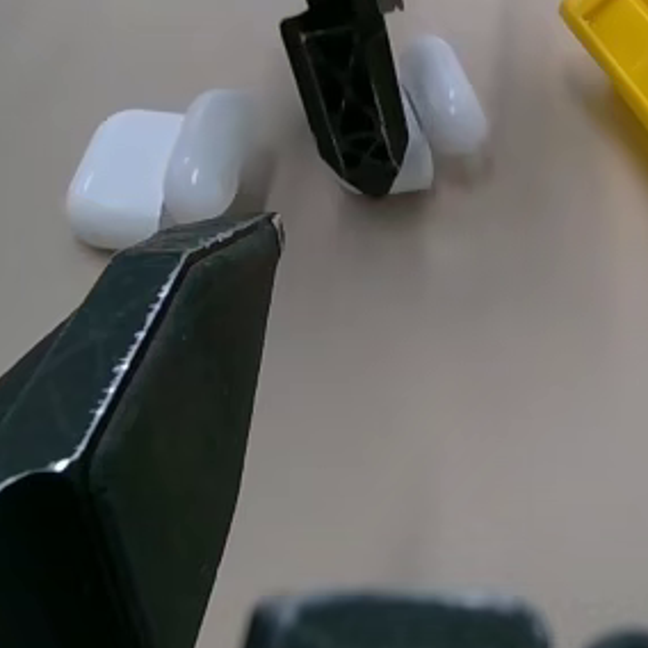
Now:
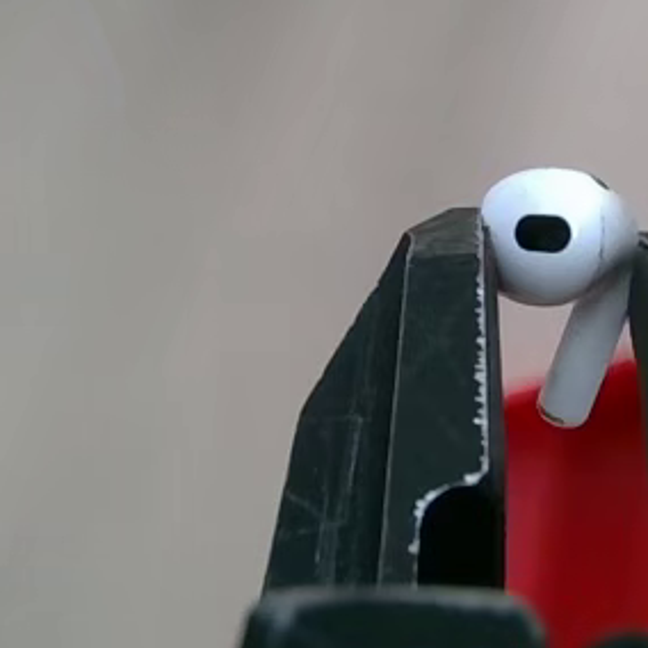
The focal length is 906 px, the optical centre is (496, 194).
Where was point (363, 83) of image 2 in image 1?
hidden
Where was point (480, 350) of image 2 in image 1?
on the gripper
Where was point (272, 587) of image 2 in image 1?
on the gripper
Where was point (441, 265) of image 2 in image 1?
on the gripper
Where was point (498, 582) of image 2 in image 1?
on the gripper
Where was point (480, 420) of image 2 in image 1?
on the gripper
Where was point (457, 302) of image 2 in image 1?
on the gripper
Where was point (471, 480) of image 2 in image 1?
on the gripper
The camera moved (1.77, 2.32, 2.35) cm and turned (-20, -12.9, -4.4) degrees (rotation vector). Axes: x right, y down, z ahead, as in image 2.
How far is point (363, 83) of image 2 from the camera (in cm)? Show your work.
Same point in image 1: hidden, so can't triangulate
Depth ≈ 20.8 cm
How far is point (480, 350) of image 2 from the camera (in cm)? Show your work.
Same point in image 1: it moves with the camera, so can't triangulate
Depth ≈ 6.8 cm
